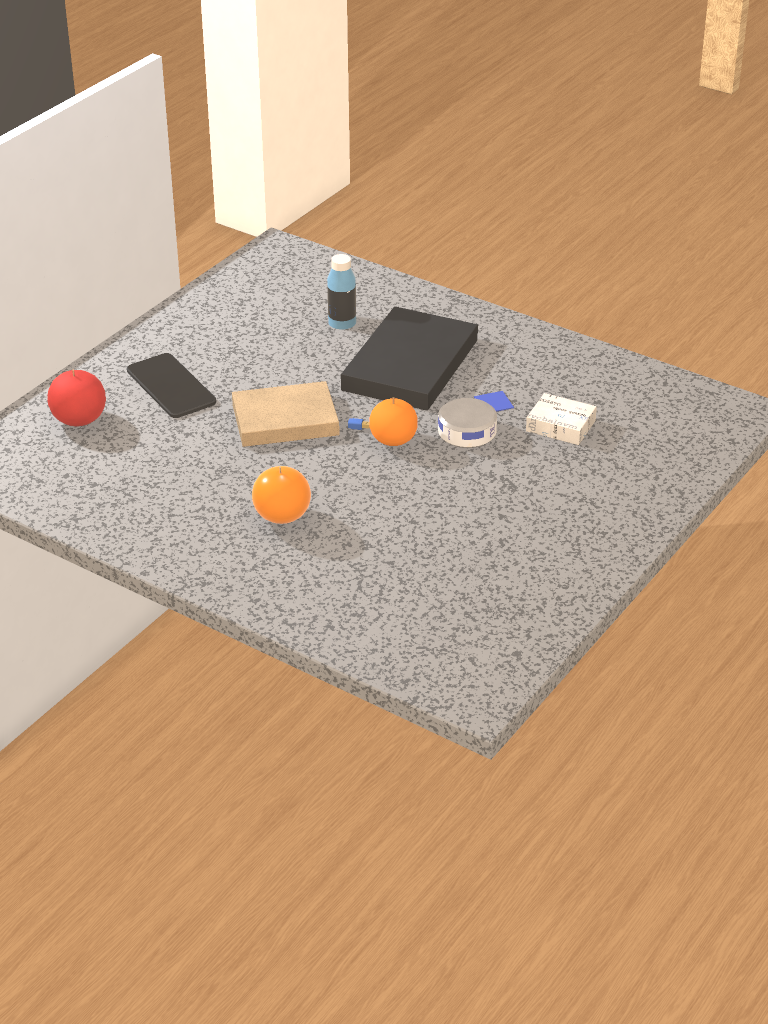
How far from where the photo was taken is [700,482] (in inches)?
105.20

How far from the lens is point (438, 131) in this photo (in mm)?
5507

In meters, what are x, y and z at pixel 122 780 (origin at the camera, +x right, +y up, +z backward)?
(-0.475, -0.487, -3.456)

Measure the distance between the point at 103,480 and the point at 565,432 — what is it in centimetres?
66.3

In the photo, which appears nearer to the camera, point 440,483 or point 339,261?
point 440,483

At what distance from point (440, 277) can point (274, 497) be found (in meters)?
2.392

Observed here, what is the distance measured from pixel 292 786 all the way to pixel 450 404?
0.976 meters

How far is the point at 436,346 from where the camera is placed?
9.506ft

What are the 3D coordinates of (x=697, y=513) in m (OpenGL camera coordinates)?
(0.431, -0.002, -2.617)

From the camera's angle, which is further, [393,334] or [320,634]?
[393,334]

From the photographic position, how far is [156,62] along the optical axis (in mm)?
3204

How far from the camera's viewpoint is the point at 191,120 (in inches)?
219.32

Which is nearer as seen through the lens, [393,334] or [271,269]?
[393,334]

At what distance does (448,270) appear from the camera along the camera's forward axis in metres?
4.884

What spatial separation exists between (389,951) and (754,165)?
2.953 m

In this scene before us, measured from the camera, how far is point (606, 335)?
182.50 inches

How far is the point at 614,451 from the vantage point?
2.732m

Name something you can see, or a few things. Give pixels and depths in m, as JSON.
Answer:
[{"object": "can", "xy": [467, 422], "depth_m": 2.730}, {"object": "box", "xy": [409, 357], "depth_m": 2.873}]
